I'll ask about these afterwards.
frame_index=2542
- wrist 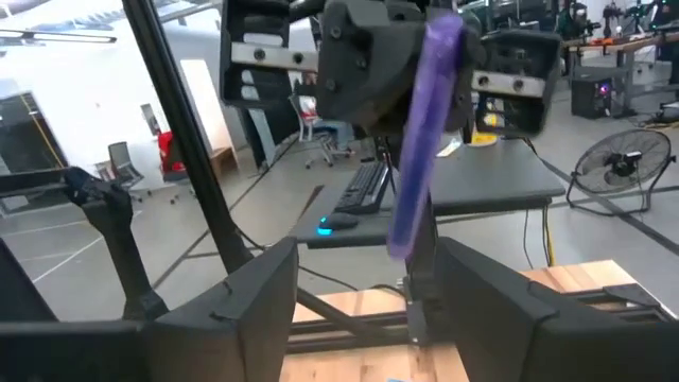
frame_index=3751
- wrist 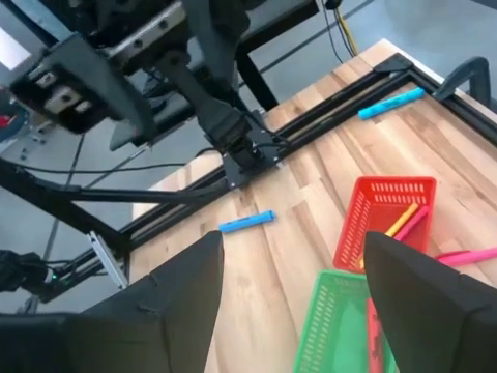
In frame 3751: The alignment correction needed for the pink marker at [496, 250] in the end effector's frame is 28 cm right and 16 cm down.
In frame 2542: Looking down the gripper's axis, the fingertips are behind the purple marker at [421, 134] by 2 cm.
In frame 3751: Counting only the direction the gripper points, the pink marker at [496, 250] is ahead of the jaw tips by 27 cm.
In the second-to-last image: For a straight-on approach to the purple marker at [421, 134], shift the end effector 2 cm right and 3 cm up.
